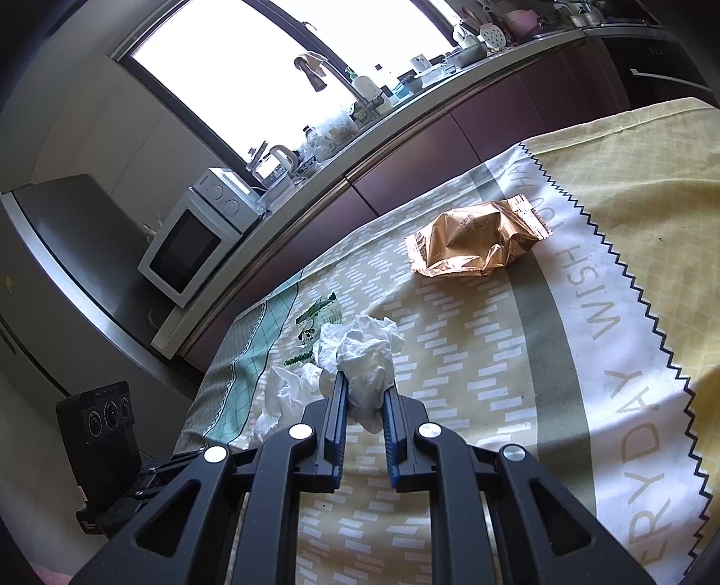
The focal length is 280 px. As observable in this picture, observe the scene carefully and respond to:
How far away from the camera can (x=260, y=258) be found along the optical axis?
655 mm

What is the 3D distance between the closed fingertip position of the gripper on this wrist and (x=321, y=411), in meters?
0.039

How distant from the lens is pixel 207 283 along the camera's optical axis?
753 mm

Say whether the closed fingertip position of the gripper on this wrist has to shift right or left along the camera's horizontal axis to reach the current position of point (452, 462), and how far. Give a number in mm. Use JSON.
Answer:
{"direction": "right", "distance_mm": 23}

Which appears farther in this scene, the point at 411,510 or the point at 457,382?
the point at 457,382

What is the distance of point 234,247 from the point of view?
2.835ft

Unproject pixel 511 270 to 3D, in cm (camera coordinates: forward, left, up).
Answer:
(16.0, -9.8, 2.7)

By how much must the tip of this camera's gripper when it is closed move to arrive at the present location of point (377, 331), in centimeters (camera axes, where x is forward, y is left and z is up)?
(0.1, -0.6, 2.7)

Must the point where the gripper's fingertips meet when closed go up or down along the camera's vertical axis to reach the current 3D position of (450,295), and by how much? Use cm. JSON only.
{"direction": "up", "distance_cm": 4.8}

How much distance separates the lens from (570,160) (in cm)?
17.2

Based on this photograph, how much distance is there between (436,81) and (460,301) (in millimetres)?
1243

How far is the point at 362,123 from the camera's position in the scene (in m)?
0.946

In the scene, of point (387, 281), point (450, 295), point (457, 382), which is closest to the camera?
point (457, 382)

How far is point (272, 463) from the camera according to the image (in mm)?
64

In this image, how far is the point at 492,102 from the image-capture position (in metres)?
0.557

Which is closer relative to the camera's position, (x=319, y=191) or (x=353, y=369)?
(x=353, y=369)

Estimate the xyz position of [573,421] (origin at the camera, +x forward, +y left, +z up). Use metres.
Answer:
(0.083, -0.088, -0.045)

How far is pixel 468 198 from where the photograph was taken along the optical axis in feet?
0.808

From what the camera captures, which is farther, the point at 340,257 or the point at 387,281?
the point at 340,257

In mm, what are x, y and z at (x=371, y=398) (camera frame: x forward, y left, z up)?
(106, -4, -34)

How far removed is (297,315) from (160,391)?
0.682 m

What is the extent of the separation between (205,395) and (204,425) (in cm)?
7.5

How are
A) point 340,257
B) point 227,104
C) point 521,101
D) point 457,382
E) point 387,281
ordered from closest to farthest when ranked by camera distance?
point 457,382
point 387,281
point 340,257
point 521,101
point 227,104

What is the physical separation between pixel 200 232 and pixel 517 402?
918 millimetres

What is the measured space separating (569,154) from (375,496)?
318 mm

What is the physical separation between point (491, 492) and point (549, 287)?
0.121 metres

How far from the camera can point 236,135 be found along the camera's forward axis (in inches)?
39.68
